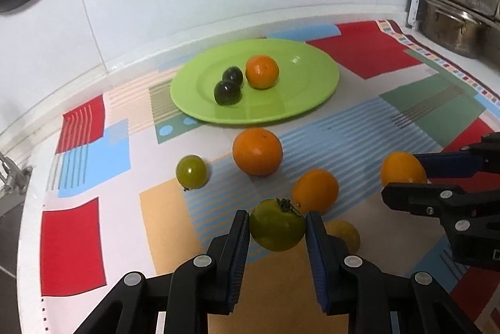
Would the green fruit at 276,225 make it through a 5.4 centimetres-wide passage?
Yep
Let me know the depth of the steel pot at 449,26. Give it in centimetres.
Around 38.3 centimetres
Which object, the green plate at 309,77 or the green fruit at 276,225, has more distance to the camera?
The green plate
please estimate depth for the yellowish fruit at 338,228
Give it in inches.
Around 5.6 inches
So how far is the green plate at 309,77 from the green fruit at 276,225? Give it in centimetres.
Around 23.0 centimetres
